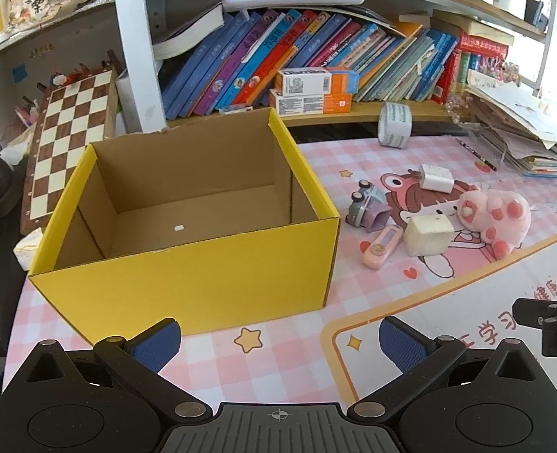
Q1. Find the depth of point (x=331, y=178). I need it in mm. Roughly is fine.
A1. 449 mm.

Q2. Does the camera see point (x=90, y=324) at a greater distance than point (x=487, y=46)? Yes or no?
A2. No.

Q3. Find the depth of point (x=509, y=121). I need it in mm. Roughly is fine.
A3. 469 mm.

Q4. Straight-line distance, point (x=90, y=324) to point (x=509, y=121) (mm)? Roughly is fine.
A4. 752 mm.

